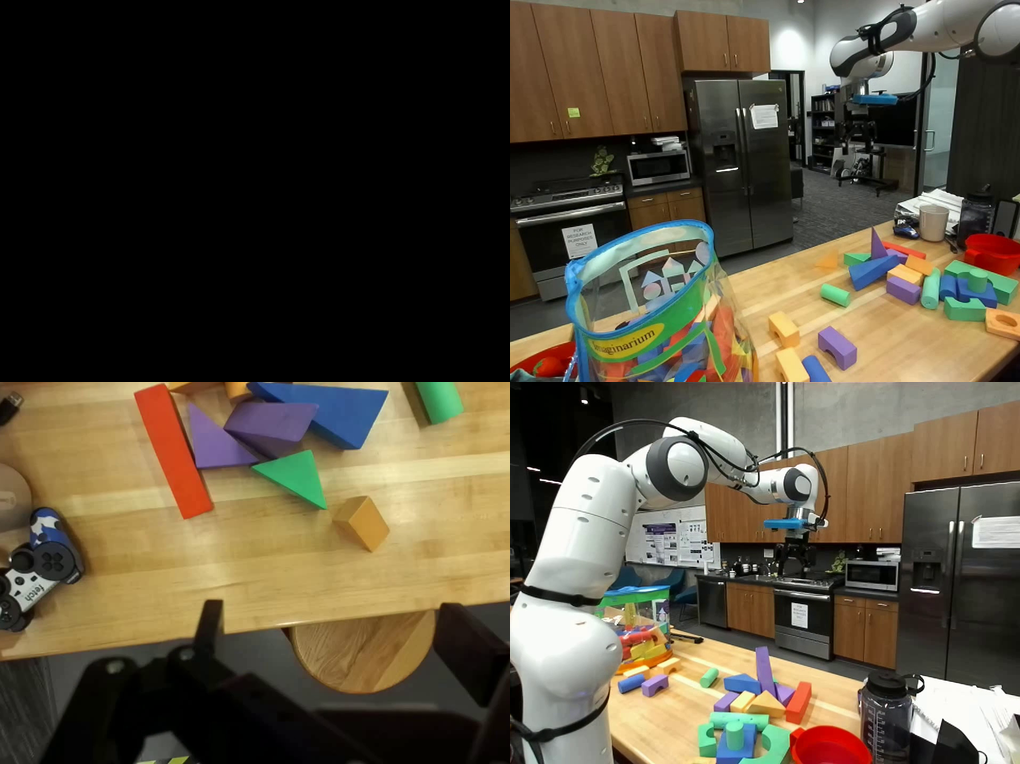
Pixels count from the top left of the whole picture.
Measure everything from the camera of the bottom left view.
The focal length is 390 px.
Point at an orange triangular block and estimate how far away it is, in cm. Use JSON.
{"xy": [367, 524], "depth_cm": 46.6}
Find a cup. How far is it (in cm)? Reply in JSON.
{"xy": [4, 496], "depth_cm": 39.6}
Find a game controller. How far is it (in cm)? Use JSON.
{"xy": [26, 581], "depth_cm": 45.3}
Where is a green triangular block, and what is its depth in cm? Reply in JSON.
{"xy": [296, 478], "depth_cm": 45.9}
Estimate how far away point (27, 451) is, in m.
0.466
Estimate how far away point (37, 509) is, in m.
0.460
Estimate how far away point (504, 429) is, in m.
0.506
